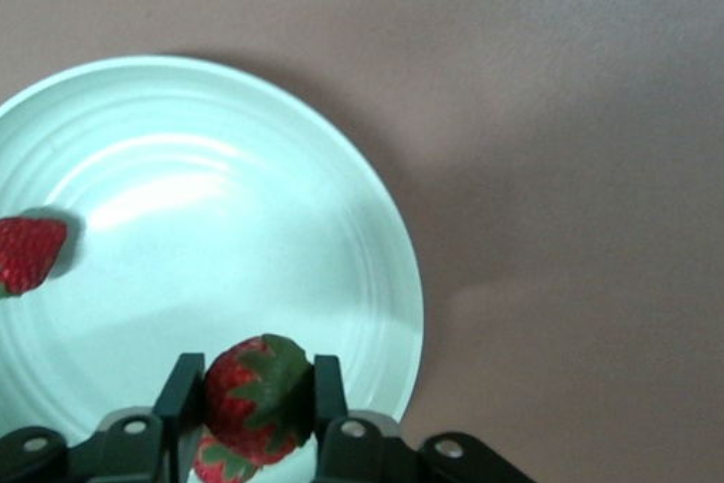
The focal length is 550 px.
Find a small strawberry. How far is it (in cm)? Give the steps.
Position in the image: (9, 257)
Opposite edges: (15, 217), (15, 295)
Apparent size = 295 - 217 = 78 px
Real size: about 3.0 cm
Depth = focal length * real size / apparent size = 550 * 3.0 / 78 = 21.2 cm
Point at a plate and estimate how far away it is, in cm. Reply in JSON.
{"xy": [233, 220], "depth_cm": 22.3}
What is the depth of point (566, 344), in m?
0.22
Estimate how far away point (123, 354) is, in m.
0.24
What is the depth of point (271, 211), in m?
0.22
